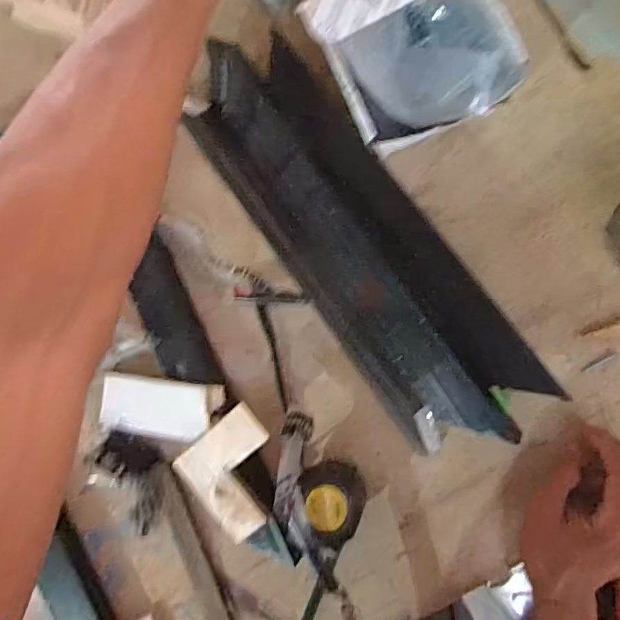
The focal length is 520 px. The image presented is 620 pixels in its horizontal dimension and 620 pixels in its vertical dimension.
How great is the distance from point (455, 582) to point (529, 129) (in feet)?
1.277

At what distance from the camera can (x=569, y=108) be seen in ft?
1.264

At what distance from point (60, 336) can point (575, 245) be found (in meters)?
0.370

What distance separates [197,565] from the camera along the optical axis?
52.5cm

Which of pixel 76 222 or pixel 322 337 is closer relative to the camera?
pixel 76 222

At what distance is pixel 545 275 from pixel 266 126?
261 mm

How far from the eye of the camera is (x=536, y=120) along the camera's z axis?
393 mm

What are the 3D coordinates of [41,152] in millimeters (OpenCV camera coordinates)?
(-115, -70, 233)

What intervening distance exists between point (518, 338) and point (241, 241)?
0.251 meters

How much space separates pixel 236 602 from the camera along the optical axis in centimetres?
51.9

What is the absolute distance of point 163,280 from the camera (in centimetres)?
48.4

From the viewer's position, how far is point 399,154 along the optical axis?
437 mm

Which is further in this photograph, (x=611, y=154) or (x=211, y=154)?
(x=211, y=154)

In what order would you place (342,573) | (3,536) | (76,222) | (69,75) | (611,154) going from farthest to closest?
(342,573)
(611,154)
(69,75)
(76,222)
(3,536)

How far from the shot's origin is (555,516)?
1.318ft

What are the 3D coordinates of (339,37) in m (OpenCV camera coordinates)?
(0.016, -0.153, 0.274)

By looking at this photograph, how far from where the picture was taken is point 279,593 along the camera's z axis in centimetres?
51.3

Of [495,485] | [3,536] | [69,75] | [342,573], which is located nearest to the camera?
[3,536]

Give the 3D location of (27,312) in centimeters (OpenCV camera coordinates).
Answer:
(-10.6, -0.1, 21.2)

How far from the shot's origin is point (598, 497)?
383mm

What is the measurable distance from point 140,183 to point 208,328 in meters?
0.245

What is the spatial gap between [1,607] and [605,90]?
0.472 m
